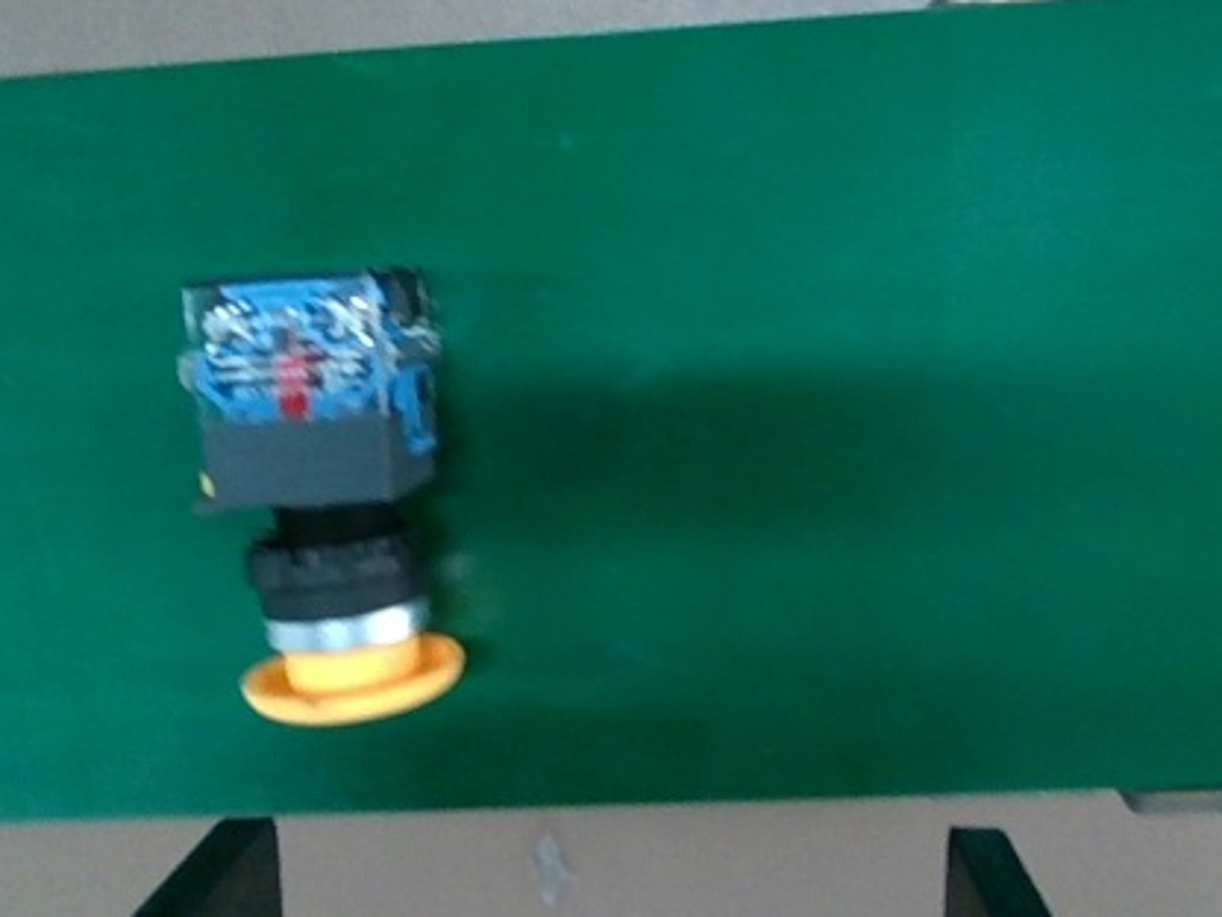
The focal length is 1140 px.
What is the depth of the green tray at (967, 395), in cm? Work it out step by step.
Physical size ≈ 14.3 cm
Opposite edges: (656, 33), (684, 797)
Apparent size = √((684 - 656)² + (797 - 33)²) = 765 px
Depth = focal length × physical size / apparent size = 1140 × 14.3 / 765 = 21.3 cm
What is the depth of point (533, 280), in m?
0.21
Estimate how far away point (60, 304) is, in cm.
21.1
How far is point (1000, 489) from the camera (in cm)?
21.1
